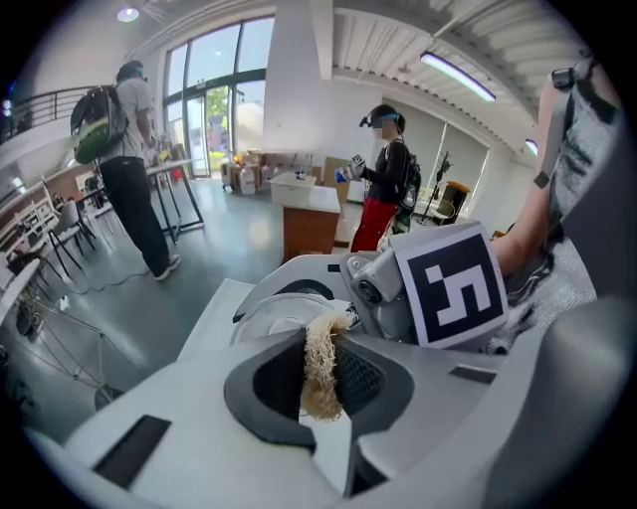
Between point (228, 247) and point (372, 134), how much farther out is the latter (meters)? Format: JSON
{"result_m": 1.30}
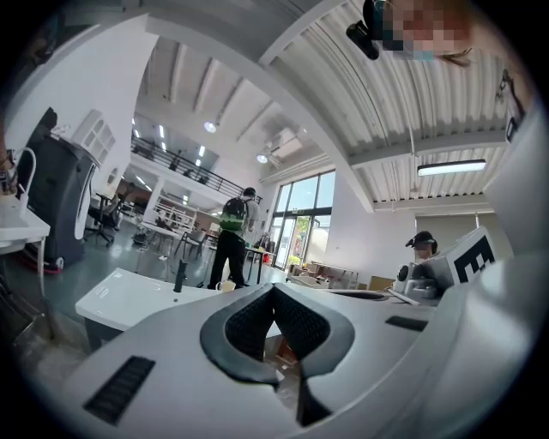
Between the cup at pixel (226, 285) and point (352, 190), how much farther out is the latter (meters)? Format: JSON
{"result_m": 3.06}
